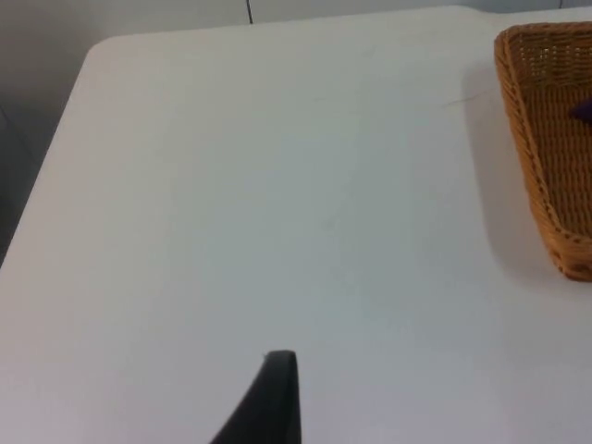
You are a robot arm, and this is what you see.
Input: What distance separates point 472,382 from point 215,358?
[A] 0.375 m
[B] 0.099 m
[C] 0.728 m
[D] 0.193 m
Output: [D]
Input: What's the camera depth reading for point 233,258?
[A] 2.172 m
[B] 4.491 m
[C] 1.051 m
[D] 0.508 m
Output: [D]
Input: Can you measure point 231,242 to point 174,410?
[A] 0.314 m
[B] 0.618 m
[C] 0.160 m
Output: [C]
